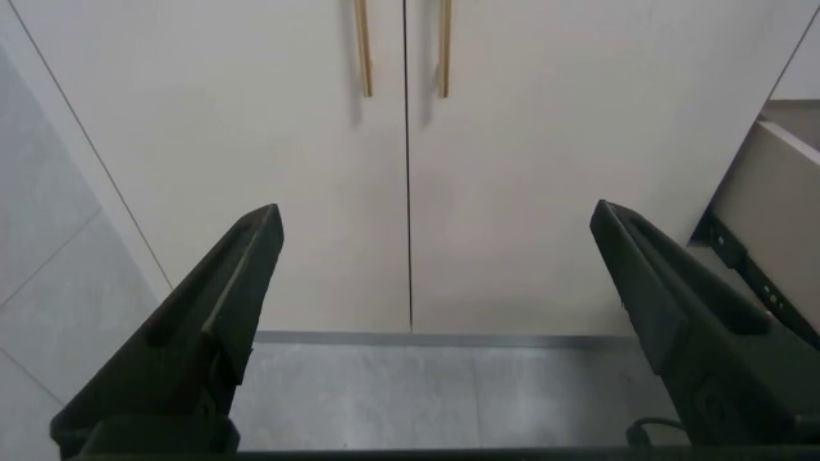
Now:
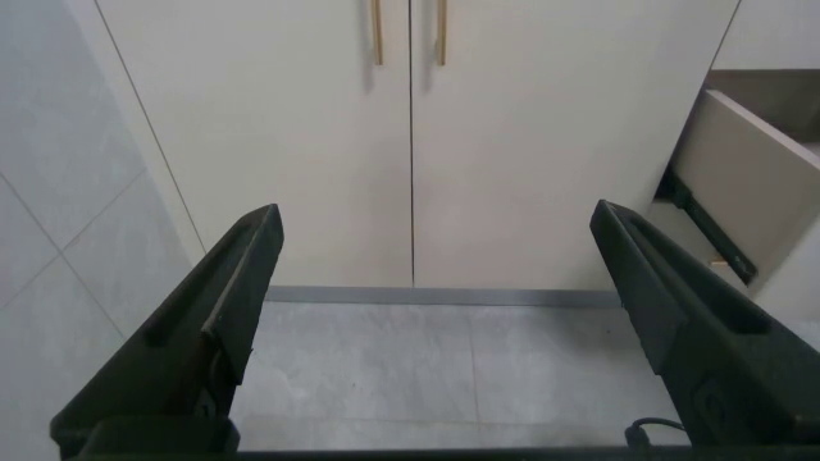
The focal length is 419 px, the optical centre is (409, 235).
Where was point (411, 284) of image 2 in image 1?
[409, 330]
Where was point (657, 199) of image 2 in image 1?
[694, 241]
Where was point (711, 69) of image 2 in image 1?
[770, 99]
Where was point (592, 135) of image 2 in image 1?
[620, 172]
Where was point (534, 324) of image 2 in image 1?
[546, 370]
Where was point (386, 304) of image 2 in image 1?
[381, 345]
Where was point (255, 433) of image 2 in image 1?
out of view
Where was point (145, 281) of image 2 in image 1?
[100, 339]
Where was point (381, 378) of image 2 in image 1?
[375, 435]
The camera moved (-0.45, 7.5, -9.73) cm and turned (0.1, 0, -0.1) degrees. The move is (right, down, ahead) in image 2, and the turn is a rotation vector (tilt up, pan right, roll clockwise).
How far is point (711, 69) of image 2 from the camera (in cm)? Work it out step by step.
Same point in image 1: (770, 99)
Lens distortion: too large to triangulate
Estimated depth ≈ 58.1 cm
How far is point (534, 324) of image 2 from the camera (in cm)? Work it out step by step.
Same point in image 1: (546, 370)
Lens distortion: small
Without the rotation = (546, 370) rotated by (-0.1, 0, 0.1) degrees = (546, 371)
Parallax in y = 371 − 324 = 47 px
Pixels from centre = 371 − 235 = 136 px
Depth = (focal length × move down − pixels from centre × move ahead) / parallax = (419 × 7.5 − 136 × (-9.73)) / 47 = (3142.5 − (-1323.28)) / 47 = 4465.78 / 47 = 95.0 cm
